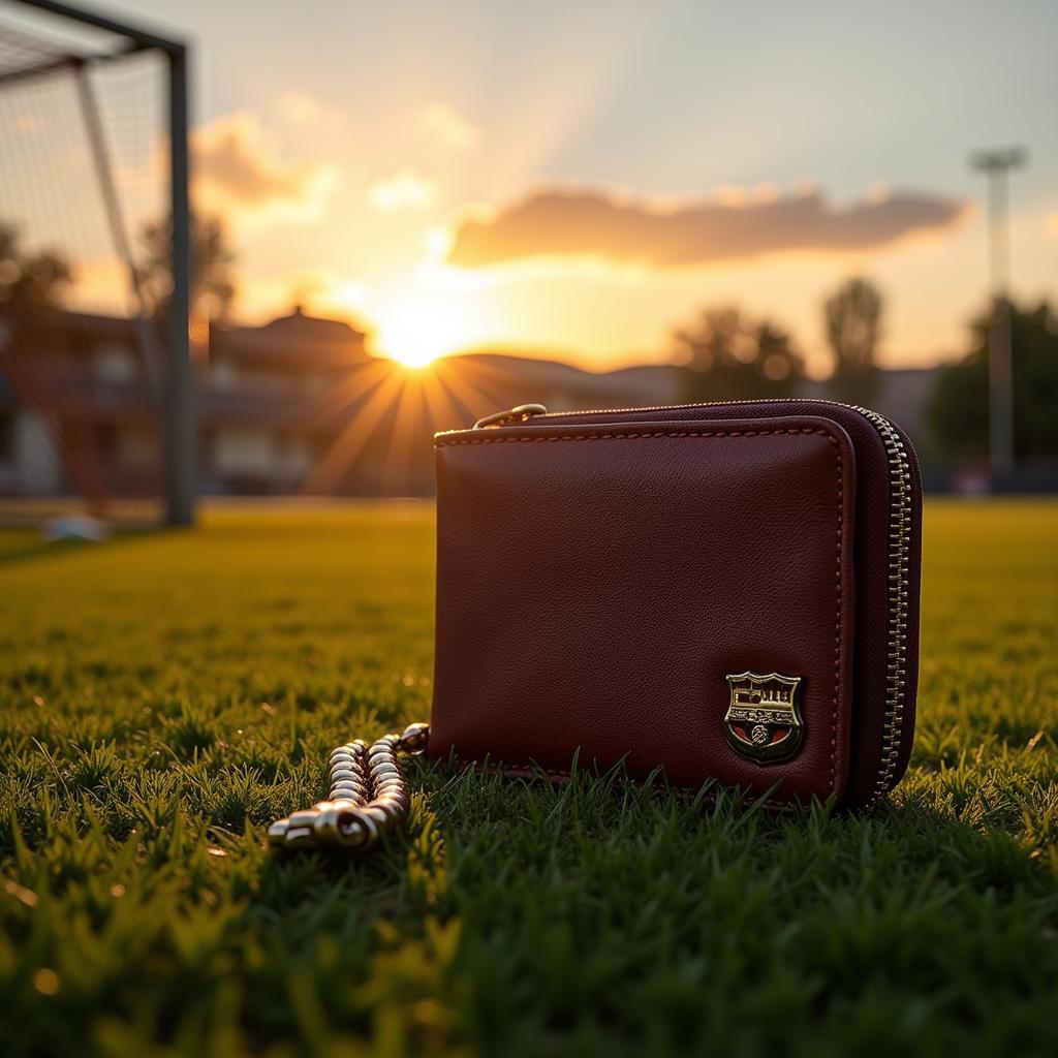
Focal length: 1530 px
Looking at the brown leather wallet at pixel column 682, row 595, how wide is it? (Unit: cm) approx. 12cm
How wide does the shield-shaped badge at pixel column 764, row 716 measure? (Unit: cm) approx. 2cm
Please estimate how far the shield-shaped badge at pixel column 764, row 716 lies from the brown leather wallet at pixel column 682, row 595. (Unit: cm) approx. 4cm
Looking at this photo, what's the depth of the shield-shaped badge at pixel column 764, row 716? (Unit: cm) approx. 37cm
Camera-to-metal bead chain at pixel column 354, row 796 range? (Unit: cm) approx. 37cm
